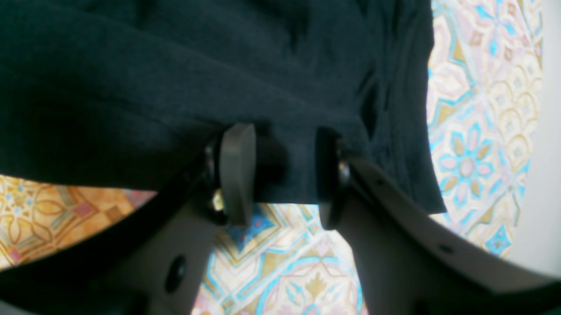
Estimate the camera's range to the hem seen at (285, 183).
About 14.5 centimetres
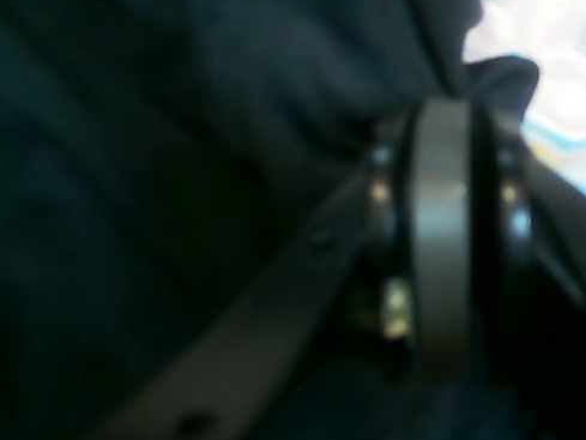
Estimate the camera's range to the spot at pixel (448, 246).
About 9.5 centimetres
